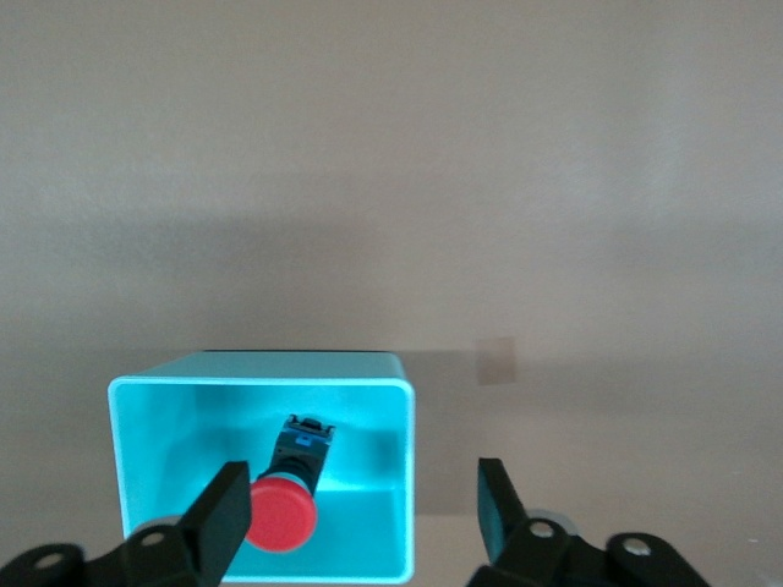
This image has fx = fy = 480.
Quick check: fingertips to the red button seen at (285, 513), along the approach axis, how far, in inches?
1.8 inches
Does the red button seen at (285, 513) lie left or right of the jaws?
Left
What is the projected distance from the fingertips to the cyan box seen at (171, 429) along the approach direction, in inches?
3.8 inches
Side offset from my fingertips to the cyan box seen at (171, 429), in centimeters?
Left by 11.4 centimeters
